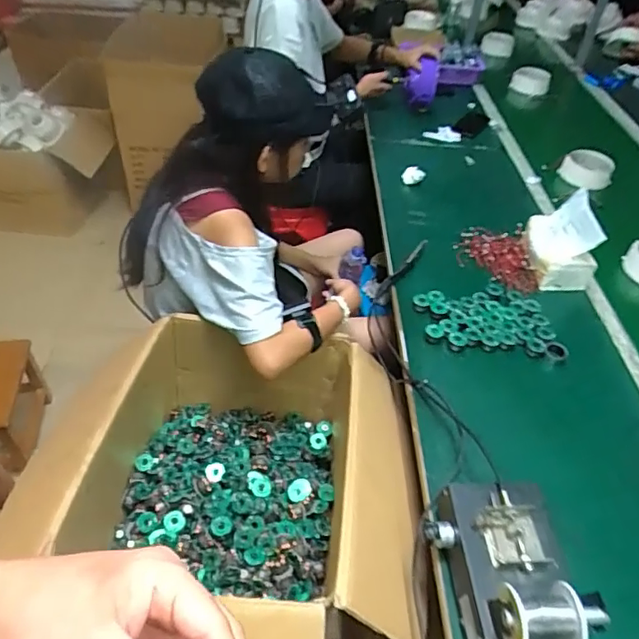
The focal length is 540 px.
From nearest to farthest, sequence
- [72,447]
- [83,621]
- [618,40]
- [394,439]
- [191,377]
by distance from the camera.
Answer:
[83,621] < [72,447] < [394,439] < [191,377] < [618,40]

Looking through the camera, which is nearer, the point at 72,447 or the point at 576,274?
the point at 72,447

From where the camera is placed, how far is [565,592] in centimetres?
55.7

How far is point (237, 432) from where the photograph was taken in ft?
3.598

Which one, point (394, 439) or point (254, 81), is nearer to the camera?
point (254, 81)

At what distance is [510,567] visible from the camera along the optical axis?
616 millimetres

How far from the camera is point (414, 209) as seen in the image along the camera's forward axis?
50.93 inches

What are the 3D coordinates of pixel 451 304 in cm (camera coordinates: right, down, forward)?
(25.7, -3.0, 104.1)

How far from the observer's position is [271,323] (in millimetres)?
954

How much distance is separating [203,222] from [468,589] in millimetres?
712

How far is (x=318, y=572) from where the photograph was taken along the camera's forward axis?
892 mm

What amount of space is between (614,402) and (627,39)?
2083mm

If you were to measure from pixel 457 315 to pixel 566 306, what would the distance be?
0.256 metres

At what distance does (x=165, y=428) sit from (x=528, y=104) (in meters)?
1.839

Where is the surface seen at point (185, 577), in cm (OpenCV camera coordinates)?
(-6.8, 13.2, 27.4)

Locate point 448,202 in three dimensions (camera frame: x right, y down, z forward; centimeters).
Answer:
(32.4, -29.5, 134.8)

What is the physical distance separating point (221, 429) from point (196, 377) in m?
0.119

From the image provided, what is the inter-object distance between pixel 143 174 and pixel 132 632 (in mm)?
2313

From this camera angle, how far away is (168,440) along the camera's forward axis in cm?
105.4

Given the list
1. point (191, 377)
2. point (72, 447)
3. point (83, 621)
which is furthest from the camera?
point (191, 377)

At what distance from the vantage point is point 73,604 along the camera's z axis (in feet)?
0.820

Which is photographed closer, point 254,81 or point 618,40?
point 254,81

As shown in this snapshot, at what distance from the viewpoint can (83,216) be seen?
90.19 inches
